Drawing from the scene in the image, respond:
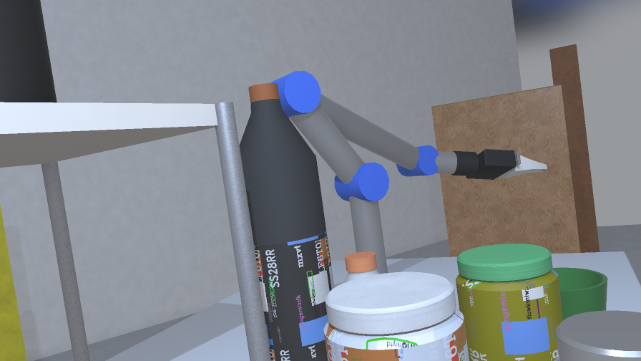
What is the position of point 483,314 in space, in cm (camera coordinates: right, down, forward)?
(12.8, 10.4, 38.6)

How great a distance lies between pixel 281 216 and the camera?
46.8 centimetres

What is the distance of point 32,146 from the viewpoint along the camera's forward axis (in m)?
0.316

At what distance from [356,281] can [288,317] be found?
0.178 metres

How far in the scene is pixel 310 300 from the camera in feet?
1.564

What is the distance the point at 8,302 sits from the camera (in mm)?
1880

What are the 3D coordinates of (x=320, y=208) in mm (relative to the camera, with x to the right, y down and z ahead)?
(0, 29, 498)

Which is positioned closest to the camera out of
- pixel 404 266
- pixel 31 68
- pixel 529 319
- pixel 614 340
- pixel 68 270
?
pixel 614 340

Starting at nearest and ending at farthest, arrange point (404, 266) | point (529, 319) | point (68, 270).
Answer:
point (529, 319) < point (68, 270) < point (404, 266)

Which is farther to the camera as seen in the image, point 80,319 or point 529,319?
point 80,319

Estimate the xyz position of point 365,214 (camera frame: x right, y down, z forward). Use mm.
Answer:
(66, 49, 712)

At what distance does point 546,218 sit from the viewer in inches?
74.08

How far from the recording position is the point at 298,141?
48.9 centimetres

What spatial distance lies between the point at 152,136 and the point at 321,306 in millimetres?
233

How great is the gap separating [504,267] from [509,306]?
3.0 centimetres

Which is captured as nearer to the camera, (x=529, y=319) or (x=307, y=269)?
(x=529, y=319)

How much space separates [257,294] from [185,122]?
132 mm

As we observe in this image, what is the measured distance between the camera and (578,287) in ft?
1.586

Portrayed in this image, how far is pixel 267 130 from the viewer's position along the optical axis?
0.480 metres

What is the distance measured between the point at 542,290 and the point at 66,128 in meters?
0.342

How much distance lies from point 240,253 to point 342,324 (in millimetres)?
111

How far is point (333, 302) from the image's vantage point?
0.917 ft

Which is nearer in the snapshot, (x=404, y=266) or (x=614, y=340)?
(x=614, y=340)
